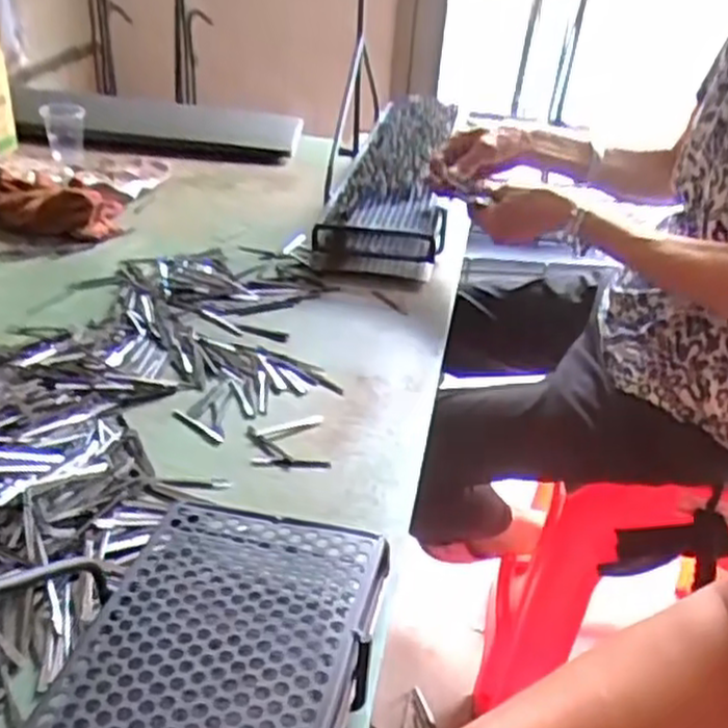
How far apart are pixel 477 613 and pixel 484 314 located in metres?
0.50

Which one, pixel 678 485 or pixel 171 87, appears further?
pixel 171 87

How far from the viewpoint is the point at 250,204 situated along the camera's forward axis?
4.396ft

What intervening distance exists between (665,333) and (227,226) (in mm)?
625

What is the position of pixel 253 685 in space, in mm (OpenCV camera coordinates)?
(-57, 166, 407)

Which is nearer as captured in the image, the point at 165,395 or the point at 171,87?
the point at 165,395

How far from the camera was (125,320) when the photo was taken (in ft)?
2.94

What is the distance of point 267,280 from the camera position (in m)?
1.02

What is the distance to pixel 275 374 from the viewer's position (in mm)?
828

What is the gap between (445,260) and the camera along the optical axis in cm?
108.5

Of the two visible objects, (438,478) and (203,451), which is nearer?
(203,451)

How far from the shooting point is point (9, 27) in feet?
4.72

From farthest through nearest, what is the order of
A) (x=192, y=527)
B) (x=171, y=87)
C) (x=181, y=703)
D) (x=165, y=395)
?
(x=171, y=87) → (x=165, y=395) → (x=192, y=527) → (x=181, y=703)

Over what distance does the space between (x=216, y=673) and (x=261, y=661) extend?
2.4 centimetres

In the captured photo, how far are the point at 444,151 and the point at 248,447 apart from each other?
21.09 inches

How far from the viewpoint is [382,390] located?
2.636ft

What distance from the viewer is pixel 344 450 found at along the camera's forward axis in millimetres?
720

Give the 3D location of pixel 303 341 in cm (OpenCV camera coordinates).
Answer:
(-6.5, -2.3, 87.5)

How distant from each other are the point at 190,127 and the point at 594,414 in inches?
38.88

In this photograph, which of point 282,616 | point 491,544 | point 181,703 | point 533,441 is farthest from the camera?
point 491,544

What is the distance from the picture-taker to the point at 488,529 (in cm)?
107.8

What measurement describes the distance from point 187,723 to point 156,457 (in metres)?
0.33

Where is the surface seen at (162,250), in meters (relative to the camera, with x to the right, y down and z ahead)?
(-0.270, -0.152, 1.105)
